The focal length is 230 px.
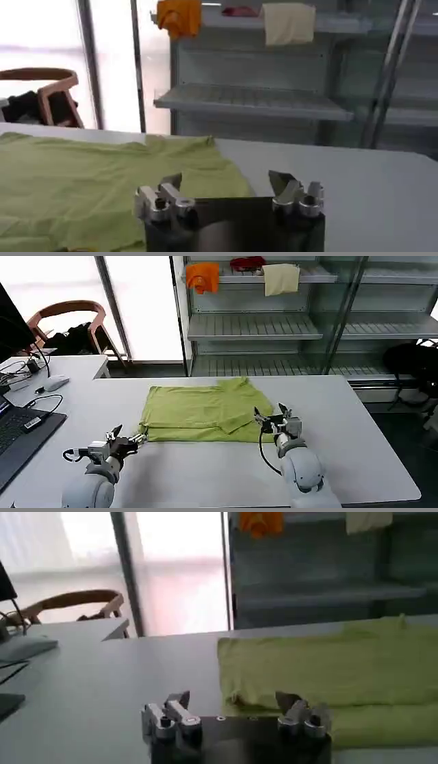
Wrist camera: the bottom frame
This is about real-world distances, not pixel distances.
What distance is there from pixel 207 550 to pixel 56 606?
1089 mm

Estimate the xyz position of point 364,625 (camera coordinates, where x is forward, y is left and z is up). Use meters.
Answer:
(0.514, -0.332, 0.036)

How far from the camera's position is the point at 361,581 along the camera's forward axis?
4.200 feet

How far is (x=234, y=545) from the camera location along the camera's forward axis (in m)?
1.31

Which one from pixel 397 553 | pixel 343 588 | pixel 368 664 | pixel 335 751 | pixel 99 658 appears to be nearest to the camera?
pixel 335 751

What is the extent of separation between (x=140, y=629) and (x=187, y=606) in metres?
0.43

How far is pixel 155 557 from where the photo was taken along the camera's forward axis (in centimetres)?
155.6

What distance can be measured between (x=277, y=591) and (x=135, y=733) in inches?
43.46

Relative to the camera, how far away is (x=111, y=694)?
13.49 inches

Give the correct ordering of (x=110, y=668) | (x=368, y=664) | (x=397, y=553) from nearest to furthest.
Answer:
(x=368, y=664) → (x=110, y=668) → (x=397, y=553)

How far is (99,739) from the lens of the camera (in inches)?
10.21

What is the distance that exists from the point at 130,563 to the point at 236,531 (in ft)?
2.58

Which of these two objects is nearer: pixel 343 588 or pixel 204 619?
pixel 343 588

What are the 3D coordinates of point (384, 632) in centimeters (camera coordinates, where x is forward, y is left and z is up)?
(47.0, -34.7, 1.7)

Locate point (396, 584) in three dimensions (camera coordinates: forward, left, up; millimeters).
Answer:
(1172, -926, 293)

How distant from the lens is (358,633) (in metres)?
0.48

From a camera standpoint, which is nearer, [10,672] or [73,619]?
[10,672]

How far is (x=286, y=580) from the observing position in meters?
1.40

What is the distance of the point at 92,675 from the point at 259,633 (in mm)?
349

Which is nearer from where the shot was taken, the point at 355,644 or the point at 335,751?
the point at 335,751

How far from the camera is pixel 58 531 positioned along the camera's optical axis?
1.52 meters

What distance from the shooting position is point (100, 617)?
1.22 metres

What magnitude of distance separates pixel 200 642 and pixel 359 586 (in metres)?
1.06
